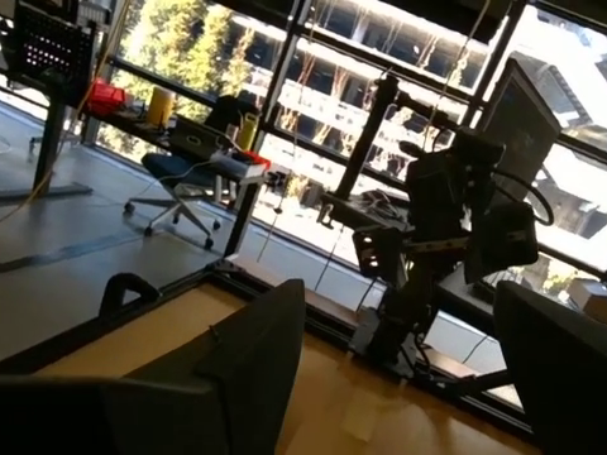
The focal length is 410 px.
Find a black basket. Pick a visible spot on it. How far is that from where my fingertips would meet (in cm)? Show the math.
Where the fingertips would meet: at (397, 302), depth: about 11.0 cm
Black basket: at (53, 43), depth: about 213.1 cm
Forward = object depth - fingertip depth = 213.1 - 11.0 = 202.1 cm
Right of the fingertips: about -162.0 cm
Down from the fingertips: about -101.0 cm
Straight-line distance = sqrt(forward^2 + right^2 + down^2) = sqrt(202.1^2 + (-162.0)^2 + (-101.0)^2) = 278.0 cm
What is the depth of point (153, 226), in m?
3.057
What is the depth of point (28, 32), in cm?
214.3
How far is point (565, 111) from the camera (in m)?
3.119
